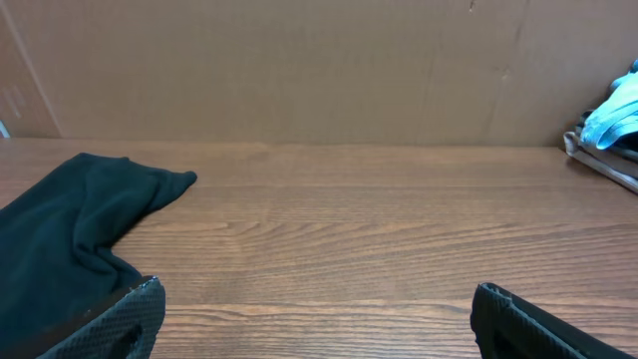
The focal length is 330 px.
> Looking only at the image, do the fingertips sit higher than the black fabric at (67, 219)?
No.
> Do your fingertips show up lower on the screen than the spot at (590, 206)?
Yes.
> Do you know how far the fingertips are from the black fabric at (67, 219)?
The black fabric at (67, 219) is 38.8 cm away.
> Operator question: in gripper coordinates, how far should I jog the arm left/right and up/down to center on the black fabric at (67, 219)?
Go 28.4 cm left and 12.6 cm down.
